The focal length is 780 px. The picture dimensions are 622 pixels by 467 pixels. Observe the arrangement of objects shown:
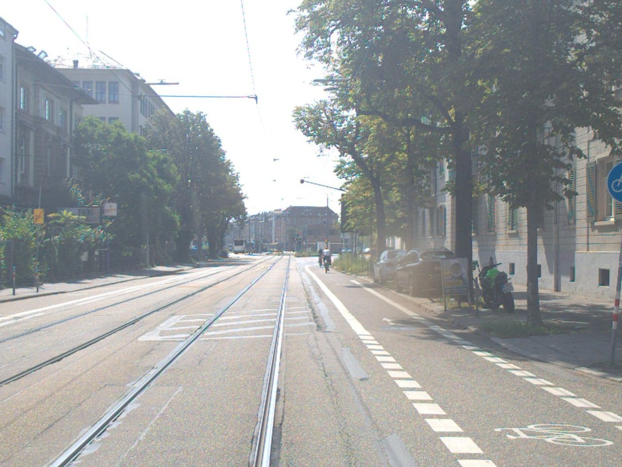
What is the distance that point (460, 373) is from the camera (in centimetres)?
1009

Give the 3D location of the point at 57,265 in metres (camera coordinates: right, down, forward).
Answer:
(-12.14, 1.44, 37.36)

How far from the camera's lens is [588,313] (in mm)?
17705

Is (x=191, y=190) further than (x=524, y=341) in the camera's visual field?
Yes

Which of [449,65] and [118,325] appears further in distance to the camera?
[449,65]

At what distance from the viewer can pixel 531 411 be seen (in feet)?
25.1

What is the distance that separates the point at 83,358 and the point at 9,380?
5.85 feet

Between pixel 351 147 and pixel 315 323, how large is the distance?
2229 centimetres

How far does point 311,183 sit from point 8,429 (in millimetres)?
51923

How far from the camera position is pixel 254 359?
1110 centimetres

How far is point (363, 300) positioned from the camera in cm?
2361

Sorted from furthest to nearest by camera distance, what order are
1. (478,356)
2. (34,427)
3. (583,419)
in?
(478,356) > (583,419) > (34,427)

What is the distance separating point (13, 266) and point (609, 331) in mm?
24730

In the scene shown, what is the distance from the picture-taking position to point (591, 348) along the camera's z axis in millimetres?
12605

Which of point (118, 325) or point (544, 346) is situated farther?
point (118, 325)

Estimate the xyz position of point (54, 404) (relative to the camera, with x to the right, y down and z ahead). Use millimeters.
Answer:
(-2527, 1606, 7693)

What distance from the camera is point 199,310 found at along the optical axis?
19297mm

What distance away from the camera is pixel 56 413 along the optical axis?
23.8 feet

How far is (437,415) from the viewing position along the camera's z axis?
737 cm

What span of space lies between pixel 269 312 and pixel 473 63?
285 inches

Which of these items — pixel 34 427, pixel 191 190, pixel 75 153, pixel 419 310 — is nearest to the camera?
pixel 34 427

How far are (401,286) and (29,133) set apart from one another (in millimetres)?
32968

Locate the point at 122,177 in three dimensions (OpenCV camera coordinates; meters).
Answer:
(-12.76, -3.60, 52.79)
